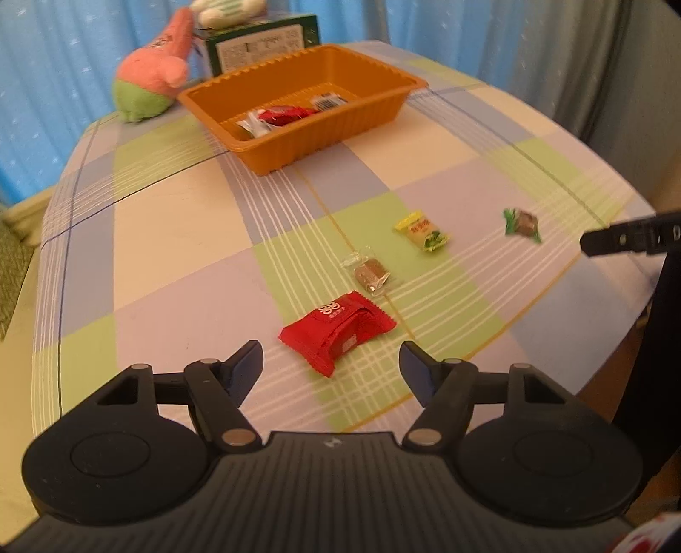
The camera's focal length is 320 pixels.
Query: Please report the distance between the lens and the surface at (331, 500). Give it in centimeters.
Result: That's 4 centimeters.
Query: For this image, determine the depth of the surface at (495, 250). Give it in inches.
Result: About 10 inches from the camera.
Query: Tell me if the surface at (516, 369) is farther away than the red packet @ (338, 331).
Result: Nope
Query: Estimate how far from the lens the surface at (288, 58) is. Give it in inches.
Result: The surface at (288, 58) sits about 16 inches away.
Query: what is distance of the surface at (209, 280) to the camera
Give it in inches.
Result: The depth is 10 inches.
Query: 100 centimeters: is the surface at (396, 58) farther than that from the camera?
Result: Nope
